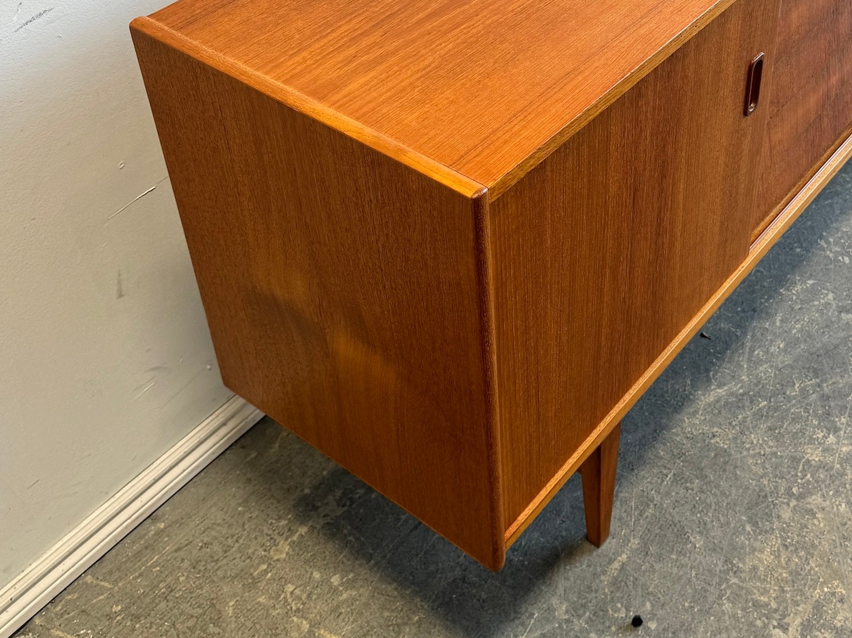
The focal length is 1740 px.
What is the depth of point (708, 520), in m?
2.540
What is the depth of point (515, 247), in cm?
190.3
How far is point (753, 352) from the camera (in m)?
2.816
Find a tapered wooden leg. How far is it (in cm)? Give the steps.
Position in the image: (600, 487)
Edges: (593, 545), (616, 426)
Apparent size = sqrt((616 - 593)**2 + (545 - 426)**2) = 121 px
True size ~ 16.9 cm
Depth = focal length * true size / apparent size = 1740 * 16.9 / 121 = 243.0 cm
